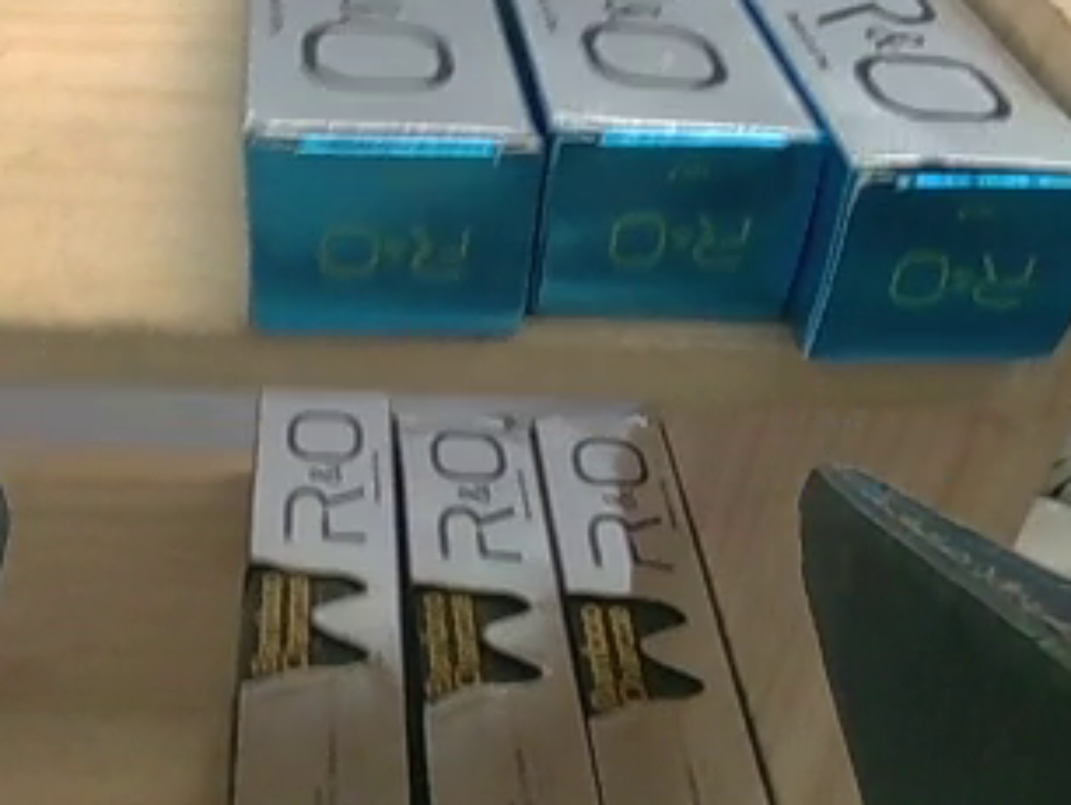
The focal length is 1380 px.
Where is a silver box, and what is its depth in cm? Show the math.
Location: (323, 785)
Endpoints: (241, 669), (405, 677)
Size in pixels = sqrt((405 - 241)^2 + (677 - 669)^2) = 164 px
True size ≈ 4.7 cm
Depth = focal length * true size / size in pixels = 1380 * 4.7 / 164 = 39.5 cm
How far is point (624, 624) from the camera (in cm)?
41.7
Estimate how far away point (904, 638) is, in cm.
11.9
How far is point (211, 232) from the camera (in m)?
0.26
